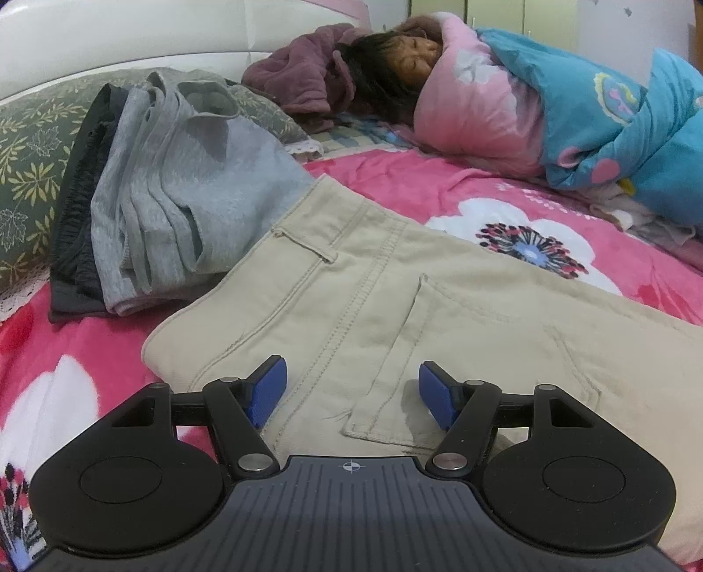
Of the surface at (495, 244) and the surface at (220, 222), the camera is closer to the surface at (220, 222).
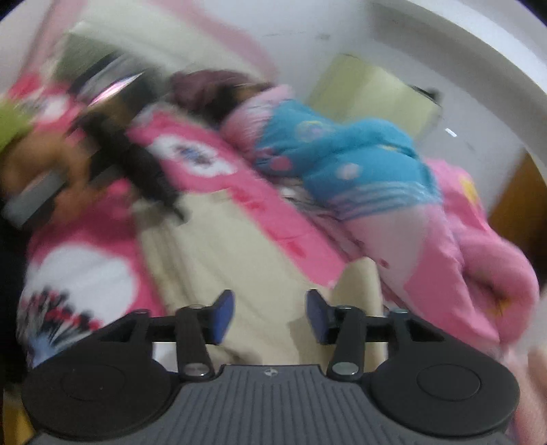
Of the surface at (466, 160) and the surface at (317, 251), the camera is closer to the surface at (317, 251).
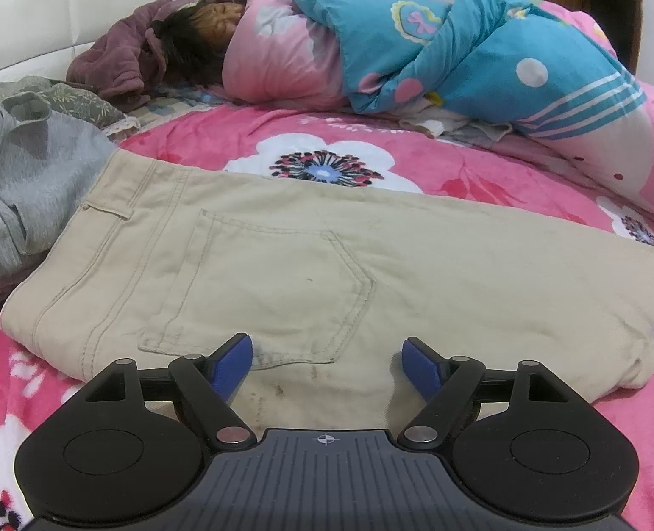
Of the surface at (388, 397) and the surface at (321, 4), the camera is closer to the surface at (388, 397).
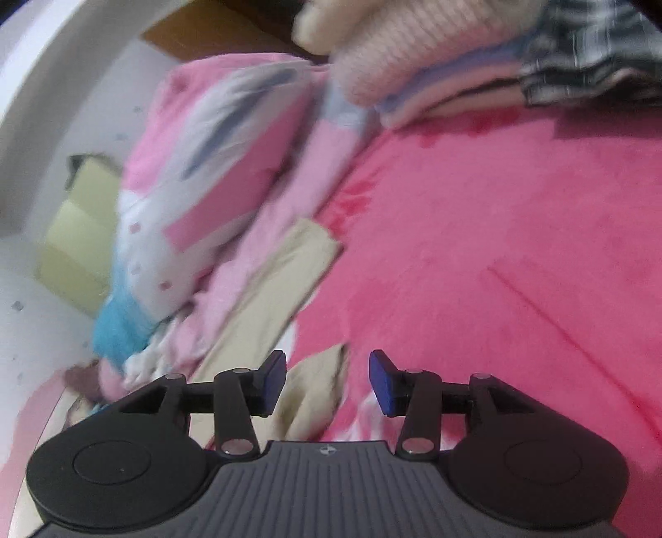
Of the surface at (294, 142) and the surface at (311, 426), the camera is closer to the surface at (311, 426).
